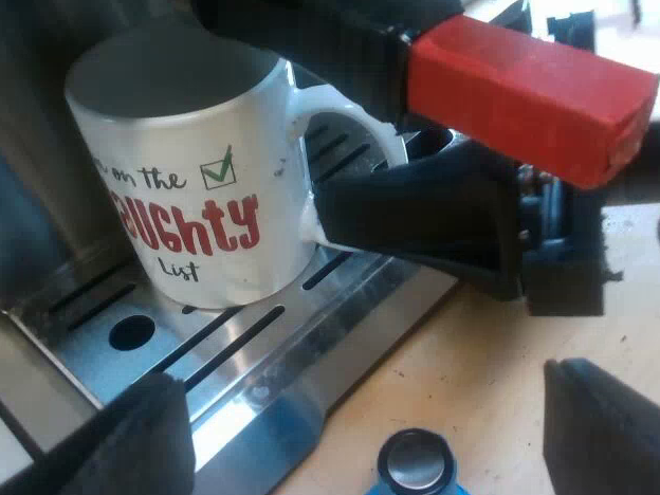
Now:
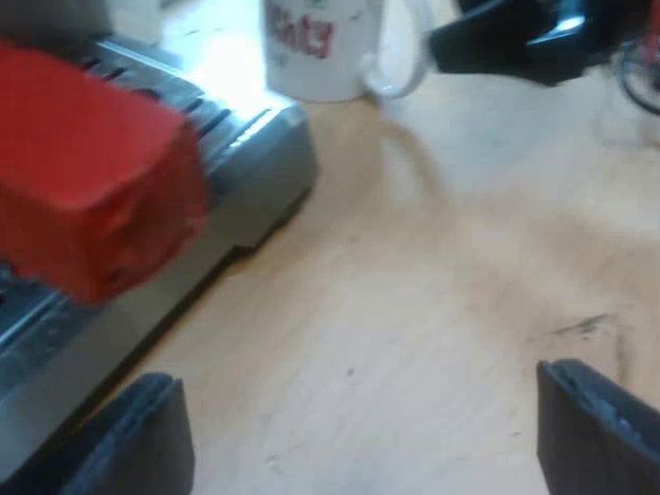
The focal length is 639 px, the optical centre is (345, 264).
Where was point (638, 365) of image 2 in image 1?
out of view
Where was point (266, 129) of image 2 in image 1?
hidden
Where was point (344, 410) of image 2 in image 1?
[622, 369]
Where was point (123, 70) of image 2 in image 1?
hidden
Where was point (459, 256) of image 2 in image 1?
out of view
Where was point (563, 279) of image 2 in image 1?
out of view
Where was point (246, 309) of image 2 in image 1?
hidden
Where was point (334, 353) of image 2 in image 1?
[611, 320]
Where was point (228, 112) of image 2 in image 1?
hidden
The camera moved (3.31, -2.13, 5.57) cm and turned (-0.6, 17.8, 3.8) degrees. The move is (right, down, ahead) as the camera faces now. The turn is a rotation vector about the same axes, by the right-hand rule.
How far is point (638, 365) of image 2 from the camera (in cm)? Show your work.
Same point in image 1: out of view, so can't triangulate
Estimated depth ≈ 29.2 cm
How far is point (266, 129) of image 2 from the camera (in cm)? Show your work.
Same point in image 1: hidden, so can't triangulate
Estimated depth ≈ 30.5 cm
